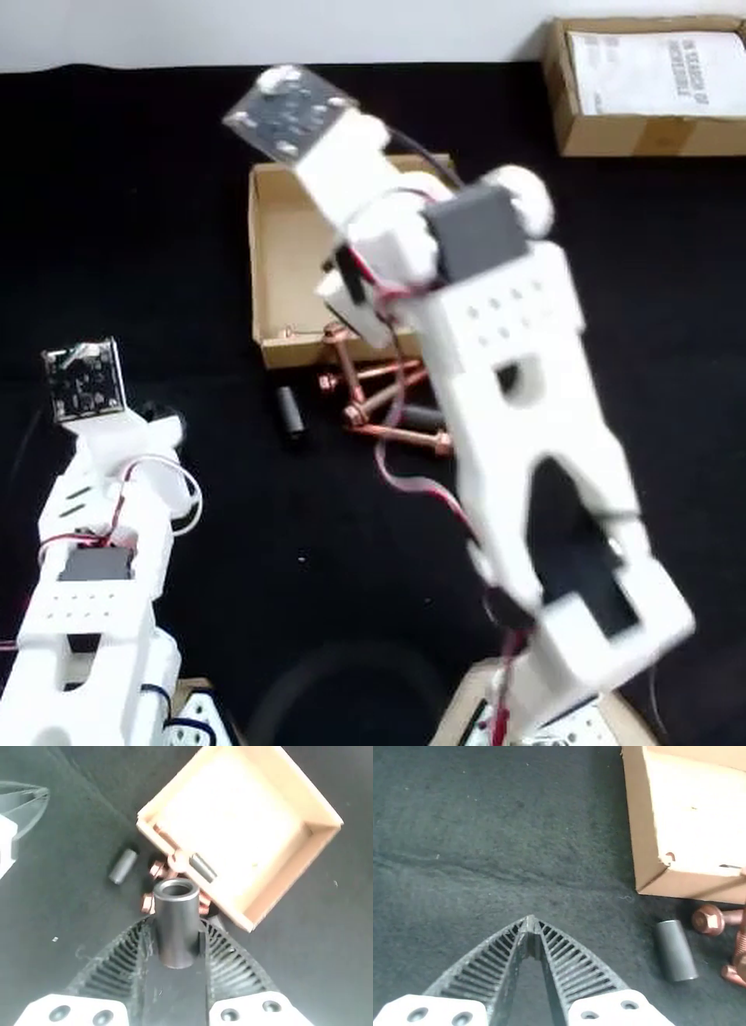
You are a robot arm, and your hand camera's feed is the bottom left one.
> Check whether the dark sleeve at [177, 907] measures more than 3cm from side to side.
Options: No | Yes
No
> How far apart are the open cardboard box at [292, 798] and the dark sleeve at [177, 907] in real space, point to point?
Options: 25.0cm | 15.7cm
25.0cm
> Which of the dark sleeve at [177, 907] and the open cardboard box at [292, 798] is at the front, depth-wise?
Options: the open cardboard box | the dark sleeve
the dark sleeve
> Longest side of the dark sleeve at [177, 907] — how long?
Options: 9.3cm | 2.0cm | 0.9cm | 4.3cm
4.3cm
